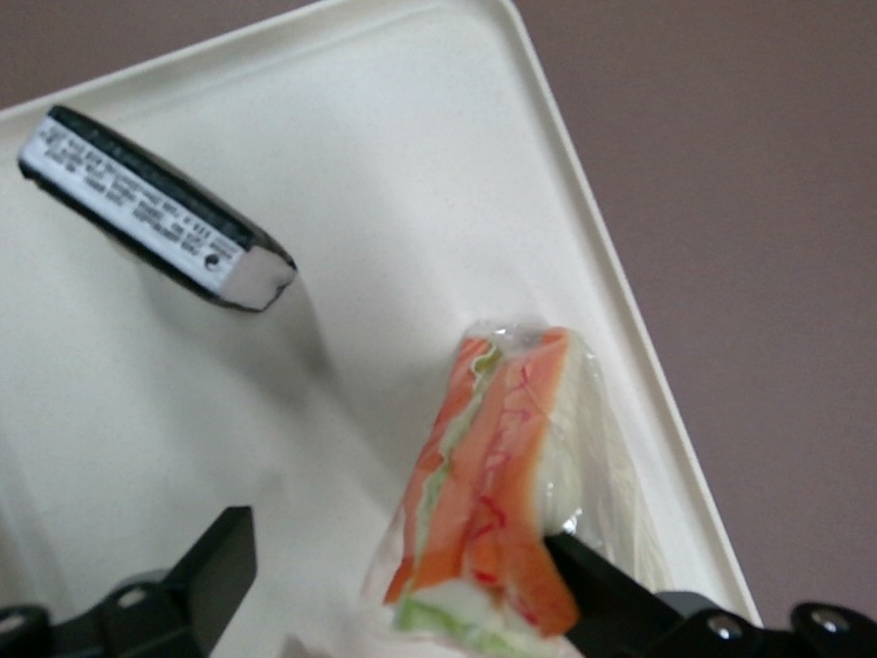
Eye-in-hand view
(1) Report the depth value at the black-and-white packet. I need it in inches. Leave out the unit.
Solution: 6.2
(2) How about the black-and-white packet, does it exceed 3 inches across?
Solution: No
